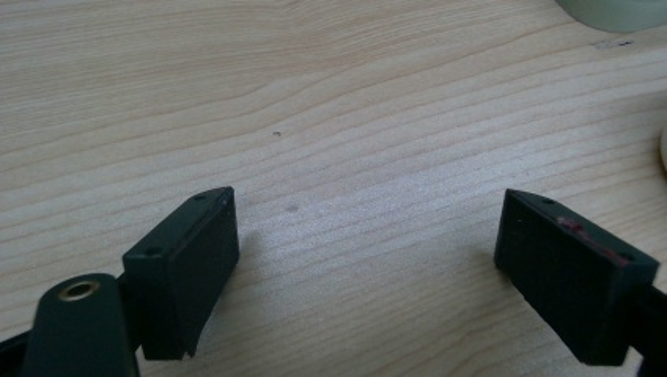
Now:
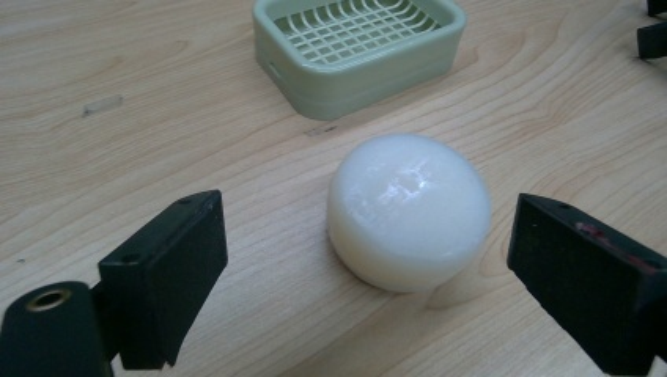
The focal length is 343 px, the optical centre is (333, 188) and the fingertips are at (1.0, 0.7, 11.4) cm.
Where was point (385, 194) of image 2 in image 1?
out of view
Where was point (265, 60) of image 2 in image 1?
out of view
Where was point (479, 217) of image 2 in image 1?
out of view
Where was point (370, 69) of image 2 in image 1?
out of view
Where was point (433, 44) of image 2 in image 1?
out of view
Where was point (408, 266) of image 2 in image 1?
out of view
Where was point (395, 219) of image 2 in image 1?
out of view
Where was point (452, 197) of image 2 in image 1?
out of view
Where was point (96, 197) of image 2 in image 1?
[348, 79]
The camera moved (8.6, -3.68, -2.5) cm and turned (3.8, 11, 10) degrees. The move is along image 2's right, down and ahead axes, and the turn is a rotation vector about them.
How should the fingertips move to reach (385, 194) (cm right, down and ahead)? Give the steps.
Same point in image 1: out of view, so can't triangulate
Estimated depth ≈ 13.1 cm
Right of the camera = (x − centre x) × depth ÷ focal length = (385 − 333) × 13.1 ÷ 343 = 2.0 cm
Down from the camera = (y − centre y) × depth ÷ focal length = (194 − 188) × 13.1 ÷ 343 = 0.2 cm
Offset = (right, down, depth) − fingertips = (2.0, 0.2, 13.1) − (1.0, 0.7, 11.4) = (1.0, -0.5, 1.7) cm
Between the fingers? no
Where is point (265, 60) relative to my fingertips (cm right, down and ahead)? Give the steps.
Same point in image 1: out of view, so can't triangulate
Estimated depth ≈ 21.2 cm
Right of the camera = (x − centre x) × depth ÷ focal length = (265 − 333) × 21.2 ÷ 343 = -4.2 cm
Down from the camera = (y − centre y) × depth ÷ focal length = (60 − 188) × 21.2 ÷ 343 = -7.9 cm
Offset = (right, down, depth) − fingertips = (-4.2, -7.9, 21.2) − (1.0, 0.7, 11.4) = (-5.2, -8.6, 9.8) cm
Between the fingers? no
